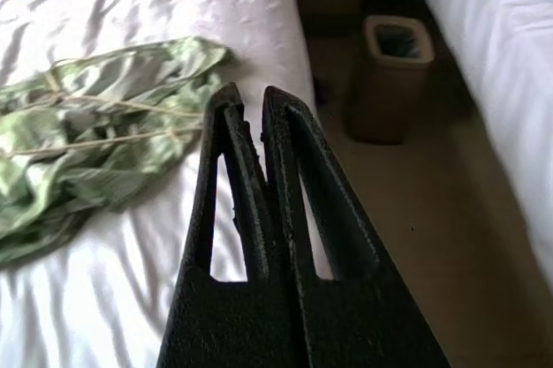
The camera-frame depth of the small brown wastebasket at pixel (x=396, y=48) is 1.618m.
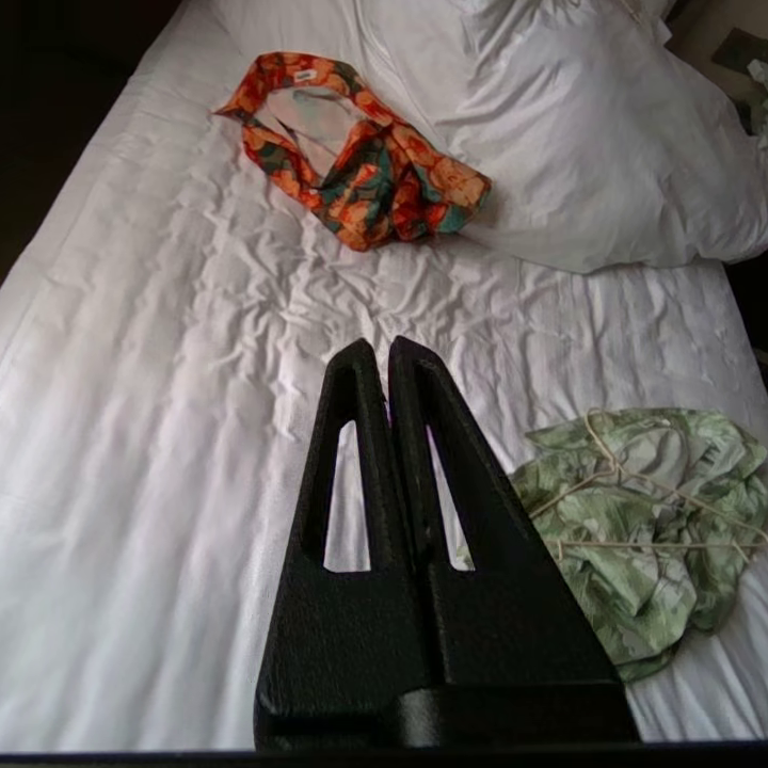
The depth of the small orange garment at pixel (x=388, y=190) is 1.021m.
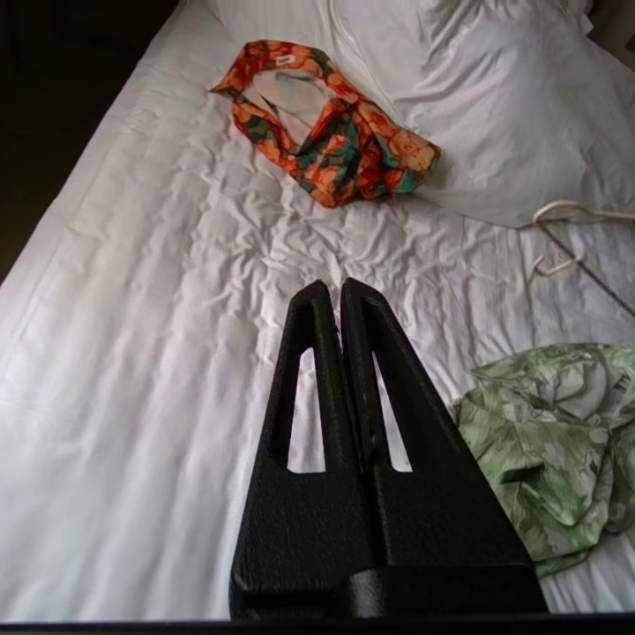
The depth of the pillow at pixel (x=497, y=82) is 1.031m.
